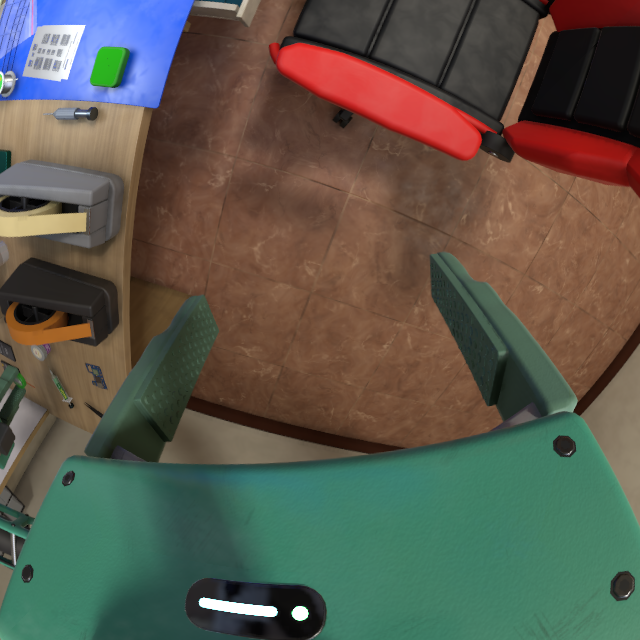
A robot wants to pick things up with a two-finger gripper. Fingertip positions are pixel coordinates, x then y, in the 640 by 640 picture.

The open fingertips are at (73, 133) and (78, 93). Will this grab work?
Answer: Yes

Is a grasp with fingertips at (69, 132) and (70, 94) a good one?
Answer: Yes

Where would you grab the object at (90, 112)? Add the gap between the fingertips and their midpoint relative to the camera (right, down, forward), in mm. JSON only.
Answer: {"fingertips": [[74, 126], [77, 100]], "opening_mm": 38, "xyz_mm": [-328, -278, 281]}

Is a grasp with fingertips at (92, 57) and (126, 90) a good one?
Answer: Yes

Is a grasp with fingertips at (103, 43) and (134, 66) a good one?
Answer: Yes

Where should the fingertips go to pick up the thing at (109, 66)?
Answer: [[105, 91], [116, 42]]

